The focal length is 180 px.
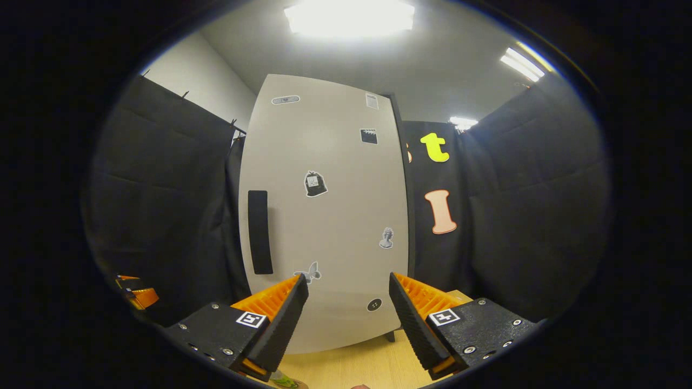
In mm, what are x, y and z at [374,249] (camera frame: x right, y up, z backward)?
(53, -113, -322)

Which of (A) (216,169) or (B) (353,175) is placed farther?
(A) (216,169)

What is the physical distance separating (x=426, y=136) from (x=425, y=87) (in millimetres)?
1288

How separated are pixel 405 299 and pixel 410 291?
0.045ft

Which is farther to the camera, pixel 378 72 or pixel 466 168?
pixel 378 72

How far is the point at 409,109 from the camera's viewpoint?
207.7 cm

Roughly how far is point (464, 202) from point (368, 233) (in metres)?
0.865

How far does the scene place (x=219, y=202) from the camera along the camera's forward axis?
810 millimetres

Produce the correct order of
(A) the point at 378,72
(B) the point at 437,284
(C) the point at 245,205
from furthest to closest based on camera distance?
(A) the point at 378,72
(B) the point at 437,284
(C) the point at 245,205

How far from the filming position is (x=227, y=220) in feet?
2.644

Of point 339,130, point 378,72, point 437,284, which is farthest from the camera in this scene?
point 378,72

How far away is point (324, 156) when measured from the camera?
29.9 centimetres

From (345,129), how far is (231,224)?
0.877 metres

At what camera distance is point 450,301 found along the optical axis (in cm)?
7.8

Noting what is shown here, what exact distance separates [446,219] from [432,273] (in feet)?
1.180

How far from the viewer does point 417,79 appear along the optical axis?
1.458 metres

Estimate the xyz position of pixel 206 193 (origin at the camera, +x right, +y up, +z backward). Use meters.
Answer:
(-0.819, 0.036, -0.767)

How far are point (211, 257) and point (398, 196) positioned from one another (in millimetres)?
1025

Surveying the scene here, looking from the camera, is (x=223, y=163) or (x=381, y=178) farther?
(x=223, y=163)

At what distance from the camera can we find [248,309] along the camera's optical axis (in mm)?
74

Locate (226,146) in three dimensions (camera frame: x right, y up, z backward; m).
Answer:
(-0.835, 0.412, -0.939)

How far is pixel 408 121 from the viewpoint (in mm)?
1077

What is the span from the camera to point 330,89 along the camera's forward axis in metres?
0.321
